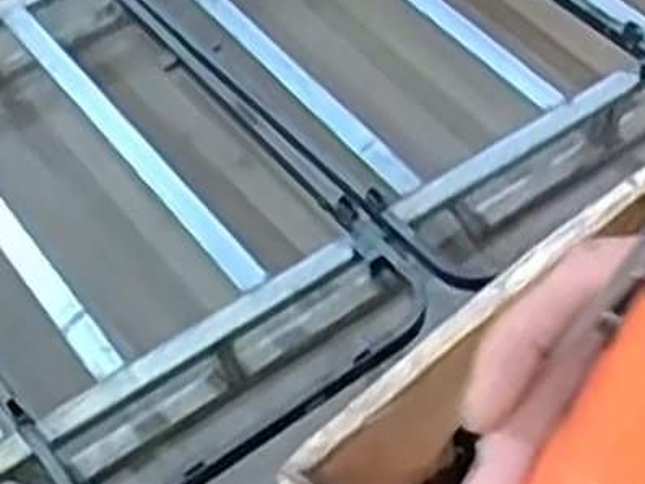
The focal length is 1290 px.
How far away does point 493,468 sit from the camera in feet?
1.16

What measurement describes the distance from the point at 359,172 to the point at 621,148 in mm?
460

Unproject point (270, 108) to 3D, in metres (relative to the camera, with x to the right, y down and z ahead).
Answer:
(-0.074, -0.193, 1.853)

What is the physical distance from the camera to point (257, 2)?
2.26 metres

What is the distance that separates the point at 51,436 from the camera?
157.0 centimetres

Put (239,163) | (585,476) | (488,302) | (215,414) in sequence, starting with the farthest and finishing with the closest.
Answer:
1. (239,163)
2. (215,414)
3. (488,302)
4. (585,476)

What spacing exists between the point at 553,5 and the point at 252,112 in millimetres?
557

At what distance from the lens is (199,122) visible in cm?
209.3

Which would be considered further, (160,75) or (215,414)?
(160,75)

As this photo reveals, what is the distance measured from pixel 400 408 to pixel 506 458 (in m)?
0.29

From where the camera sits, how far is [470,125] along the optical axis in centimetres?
197.9

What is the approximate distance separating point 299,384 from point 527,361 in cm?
130.3

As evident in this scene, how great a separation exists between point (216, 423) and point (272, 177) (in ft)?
1.43

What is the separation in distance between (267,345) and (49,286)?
28.8cm

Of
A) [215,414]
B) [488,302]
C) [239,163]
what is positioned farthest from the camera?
[239,163]

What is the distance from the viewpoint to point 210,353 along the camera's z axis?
1.66 metres

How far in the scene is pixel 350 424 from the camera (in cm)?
64.1

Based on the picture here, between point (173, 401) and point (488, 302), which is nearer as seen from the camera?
point (488, 302)

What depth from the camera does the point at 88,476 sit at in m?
1.61

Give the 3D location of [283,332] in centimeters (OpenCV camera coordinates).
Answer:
(-5.0, 11.8, 169.1)

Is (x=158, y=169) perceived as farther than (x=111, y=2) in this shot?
No

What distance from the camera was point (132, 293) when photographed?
1.87 m

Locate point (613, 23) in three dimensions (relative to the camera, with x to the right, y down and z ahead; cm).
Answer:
(43.9, -33.0, 190.8)
